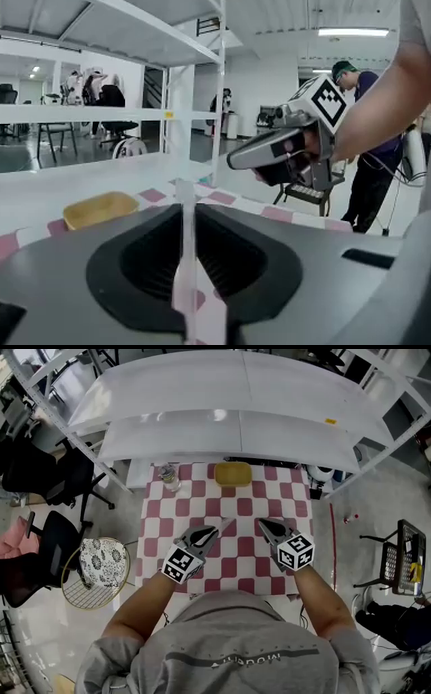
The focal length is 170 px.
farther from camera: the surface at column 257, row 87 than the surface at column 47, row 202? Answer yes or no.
Yes

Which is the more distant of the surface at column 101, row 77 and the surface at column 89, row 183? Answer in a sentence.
Comparing the surface at column 101, row 77 with the surface at column 89, row 183, the object at greater depth is the surface at column 101, row 77.

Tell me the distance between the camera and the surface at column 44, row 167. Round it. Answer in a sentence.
Relative to the camera, the surface at column 44, row 167 sits at a depth of 139 cm.

